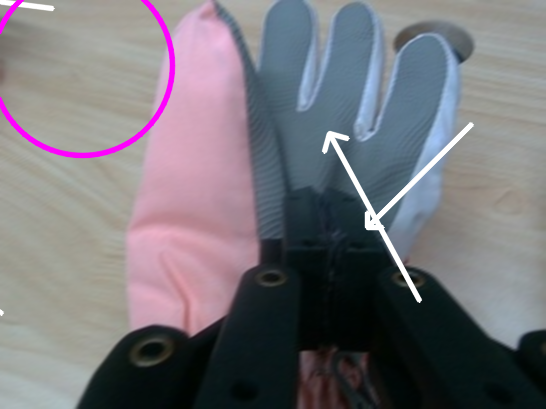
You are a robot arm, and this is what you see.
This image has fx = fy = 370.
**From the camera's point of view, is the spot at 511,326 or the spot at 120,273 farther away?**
spot at 120,273

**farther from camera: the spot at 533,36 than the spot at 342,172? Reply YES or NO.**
YES.

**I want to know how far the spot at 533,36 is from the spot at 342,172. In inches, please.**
8.1

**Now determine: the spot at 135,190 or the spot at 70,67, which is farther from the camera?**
spot at 70,67

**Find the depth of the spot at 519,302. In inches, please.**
6.0

